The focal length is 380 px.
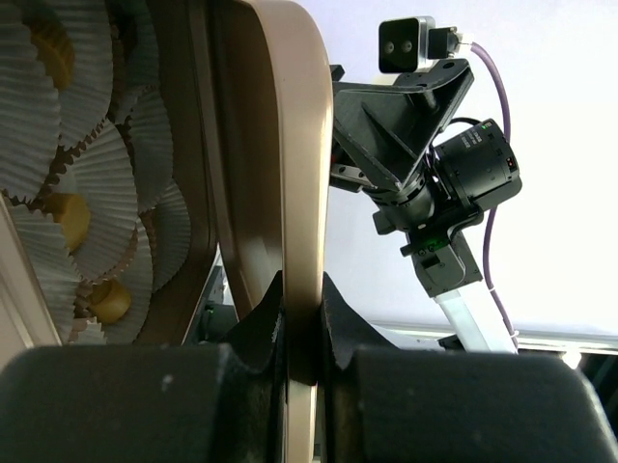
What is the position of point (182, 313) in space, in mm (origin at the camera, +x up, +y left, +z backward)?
(-52, 84, -248)

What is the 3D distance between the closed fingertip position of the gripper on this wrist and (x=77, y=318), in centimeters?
10.5

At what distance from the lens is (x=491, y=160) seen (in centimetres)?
31.1

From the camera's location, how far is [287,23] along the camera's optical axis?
86mm

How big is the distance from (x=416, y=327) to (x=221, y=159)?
2.398 ft

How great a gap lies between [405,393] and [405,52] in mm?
326

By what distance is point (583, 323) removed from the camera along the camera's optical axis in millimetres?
866

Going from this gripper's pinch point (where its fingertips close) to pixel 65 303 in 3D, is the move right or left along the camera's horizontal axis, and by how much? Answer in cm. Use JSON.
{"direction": "left", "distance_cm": 10.3}

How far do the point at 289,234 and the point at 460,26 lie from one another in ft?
2.107

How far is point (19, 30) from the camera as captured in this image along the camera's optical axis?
118 mm

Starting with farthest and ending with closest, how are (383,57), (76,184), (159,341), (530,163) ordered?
(530,163) → (383,57) → (159,341) → (76,184)

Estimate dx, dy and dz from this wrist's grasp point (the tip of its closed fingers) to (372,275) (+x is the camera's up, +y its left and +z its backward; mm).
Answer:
(-71, -137, -662)

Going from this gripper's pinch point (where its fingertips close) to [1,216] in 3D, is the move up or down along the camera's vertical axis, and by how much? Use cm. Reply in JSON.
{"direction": "up", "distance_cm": 2.2}

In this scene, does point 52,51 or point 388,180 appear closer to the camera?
point 52,51

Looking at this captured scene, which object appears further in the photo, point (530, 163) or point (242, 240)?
point (530, 163)

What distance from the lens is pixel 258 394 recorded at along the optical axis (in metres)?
0.051

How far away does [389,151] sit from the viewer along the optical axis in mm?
235

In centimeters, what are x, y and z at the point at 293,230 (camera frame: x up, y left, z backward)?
(0.1, 0.4, -9.4)

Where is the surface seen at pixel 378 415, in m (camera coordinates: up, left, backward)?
(-0.015, -0.006, -0.032)

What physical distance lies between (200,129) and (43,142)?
0.125 m

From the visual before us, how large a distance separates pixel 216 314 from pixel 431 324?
0.566 metres

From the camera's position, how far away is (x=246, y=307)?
268 mm

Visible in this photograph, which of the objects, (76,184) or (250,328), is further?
(76,184)

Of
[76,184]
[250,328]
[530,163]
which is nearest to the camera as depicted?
[250,328]

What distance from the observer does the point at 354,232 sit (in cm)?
76.8

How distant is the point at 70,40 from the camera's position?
0.542 feet

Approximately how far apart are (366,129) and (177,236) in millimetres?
165
